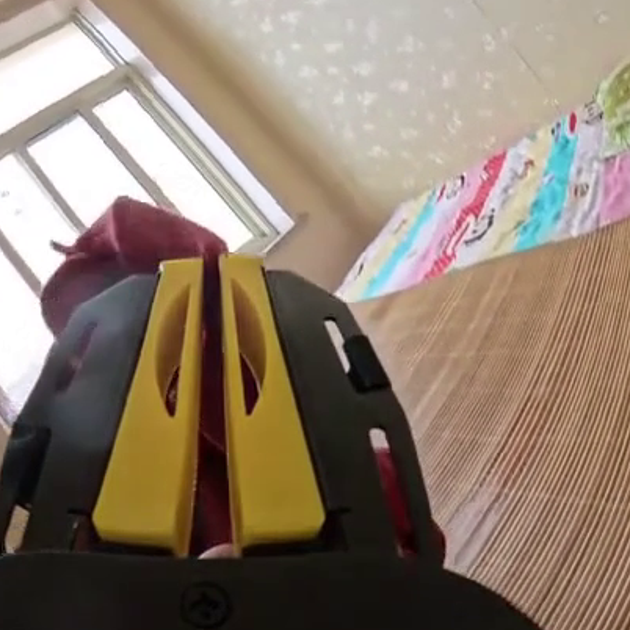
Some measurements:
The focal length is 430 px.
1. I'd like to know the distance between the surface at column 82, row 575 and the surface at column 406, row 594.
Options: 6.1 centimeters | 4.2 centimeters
4.2 centimeters
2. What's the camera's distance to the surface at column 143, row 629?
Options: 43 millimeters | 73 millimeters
43 millimeters
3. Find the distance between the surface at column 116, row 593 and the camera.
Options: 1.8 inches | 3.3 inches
1.8 inches
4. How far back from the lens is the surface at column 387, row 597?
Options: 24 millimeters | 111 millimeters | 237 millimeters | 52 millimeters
52 millimeters
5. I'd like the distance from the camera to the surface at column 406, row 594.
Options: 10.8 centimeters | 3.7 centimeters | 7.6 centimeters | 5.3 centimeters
5.3 centimeters
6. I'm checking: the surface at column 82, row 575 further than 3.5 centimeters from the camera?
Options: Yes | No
Yes
